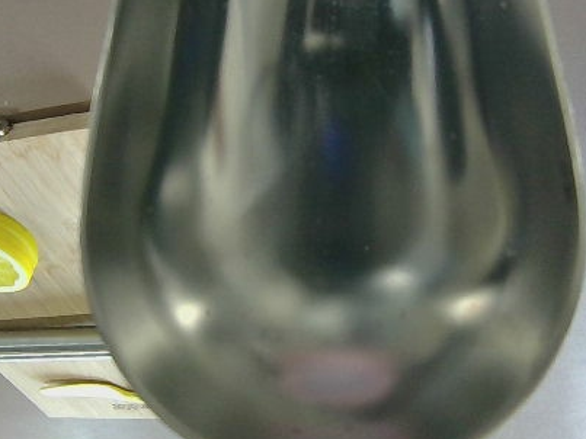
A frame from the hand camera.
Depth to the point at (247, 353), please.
Estimated at 9.8 centimeters.
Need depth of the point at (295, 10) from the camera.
That's 11.2 centimeters.
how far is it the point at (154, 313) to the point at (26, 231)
Roughly 35.4 centimeters.
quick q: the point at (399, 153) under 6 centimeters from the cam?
Nope
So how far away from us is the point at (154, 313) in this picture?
Around 10.8 centimeters.
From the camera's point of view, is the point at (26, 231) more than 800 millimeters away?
Nope
